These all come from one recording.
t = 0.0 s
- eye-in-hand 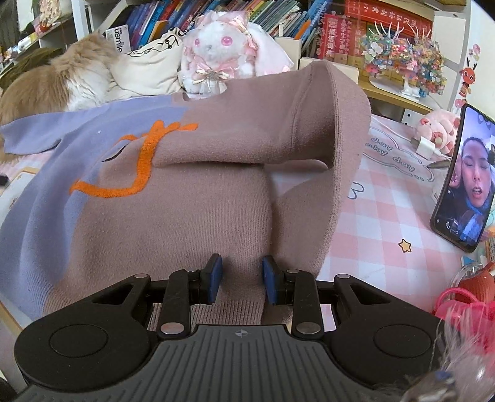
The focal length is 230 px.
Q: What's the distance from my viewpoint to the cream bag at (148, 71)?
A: About 17.3 in
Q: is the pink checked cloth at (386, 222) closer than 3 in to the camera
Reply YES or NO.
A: NO
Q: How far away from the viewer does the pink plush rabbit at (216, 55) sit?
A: About 13.3 in
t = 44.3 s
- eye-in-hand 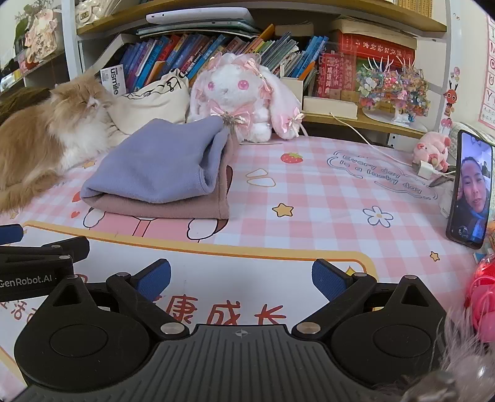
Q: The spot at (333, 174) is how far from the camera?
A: About 13.3 in
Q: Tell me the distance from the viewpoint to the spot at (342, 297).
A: About 2.8 in
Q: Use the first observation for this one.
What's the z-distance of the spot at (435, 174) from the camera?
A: About 10.0 in
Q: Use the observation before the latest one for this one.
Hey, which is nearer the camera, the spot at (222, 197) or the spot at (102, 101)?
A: The spot at (222, 197)
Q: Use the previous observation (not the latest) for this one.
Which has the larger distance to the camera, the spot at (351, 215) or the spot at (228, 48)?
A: The spot at (228, 48)
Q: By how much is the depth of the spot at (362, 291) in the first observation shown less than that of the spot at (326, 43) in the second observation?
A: 12.7 in
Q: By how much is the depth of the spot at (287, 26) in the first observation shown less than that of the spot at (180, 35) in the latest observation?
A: 2.7 in
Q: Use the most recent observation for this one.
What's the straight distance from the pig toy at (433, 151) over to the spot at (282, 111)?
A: About 12.4 in
